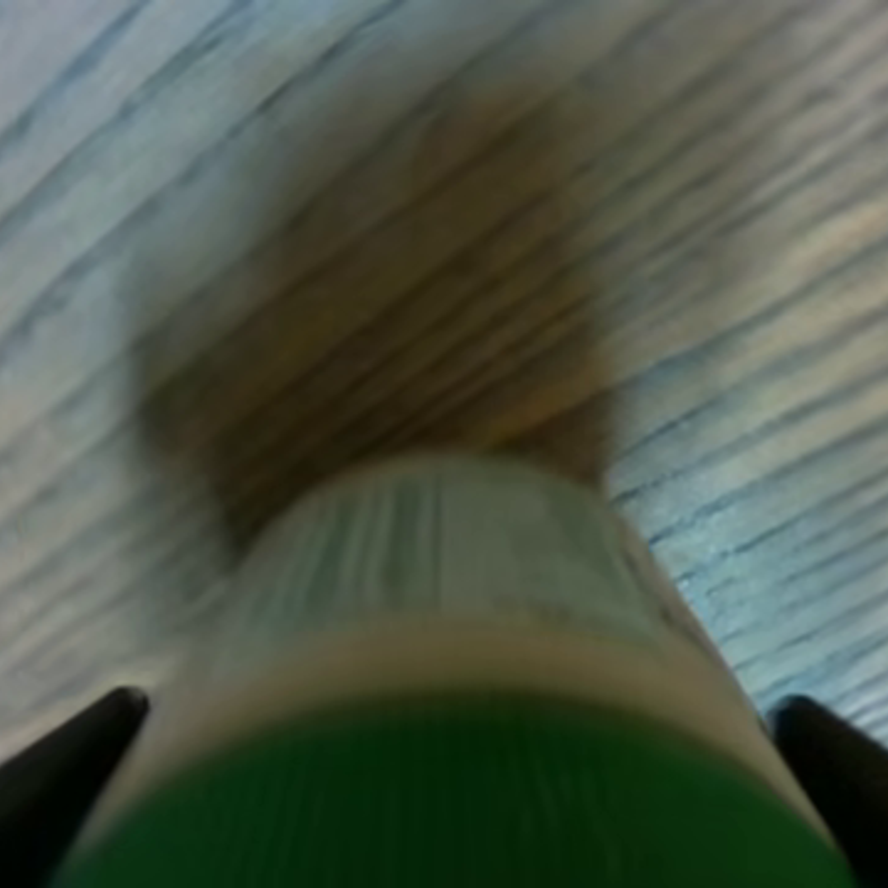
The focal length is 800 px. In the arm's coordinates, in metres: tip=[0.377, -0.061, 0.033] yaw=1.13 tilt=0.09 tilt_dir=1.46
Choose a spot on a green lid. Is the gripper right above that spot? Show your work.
Green lid: at (455, 790)
Where the gripper would land: (463, 561)
Error right in the picture ~ -0.004 m
Error up in the picture ~ 0.023 m (measured in the arm's xy plane; from this camera angle, the point appears below the landing spot)
Picture right, in the arm's axes = (cos(yaw), sin(yaw)) = (cos(1.13), sin(1.13)) = (0.427, 0.904)
Picture up, in the arm's axes = (-sin(yaw), cos(yaw)) = (-0.904, 0.427)
Move = error right * picture right + error up * picture up = -0.004 * (0.427, 0.904) + 0.023 * (-0.904, 0.427) = (-0.023, 0.006) m
New position = tip + move = (0.377, -0.061) + (-0.023, 0.006) = (0.354, -0.055) m
Distance to move = sqrt((-0.023)**2 + 0.006**2) = 0.024 m
Lined up (within 0.02 m)? 0.024 >= 0.02, so no
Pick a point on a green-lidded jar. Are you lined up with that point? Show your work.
Green-lidded jar: at (455, 716)
Where the gripper would land: (463, 561)
Error right in the picture ~ -0.004 m
Error up in the picture ~ 0.023 m (measured in the arm's xy plane; from this camera angle, the point appears below the landing spot)
Picture right, in the arm's axes = (cos(yaw), sin(yaw)) = (cos(1.13), sin(1.13)) = (0.427, 0.904)
Picture up, in the arm's axes = (-sin(yaw), cos(yaw)) = (-0.904, 0.427)
Move = error right * picture right + error up * picture up = -0.004 * (0.427, 0.904) + 0.023 * (-0.904, 0.427) = (-0.023, 0.006) m
New position = tip + move = (0.377, -0.061) + (-0.023, 0.006) = (0.354, -0.055) m
Distance to move = sqrt((-0.023)**2 + 0.006**2) = 0.024 m
Lined up (within 0.02 m)? 0.024 >= 0.02, so no
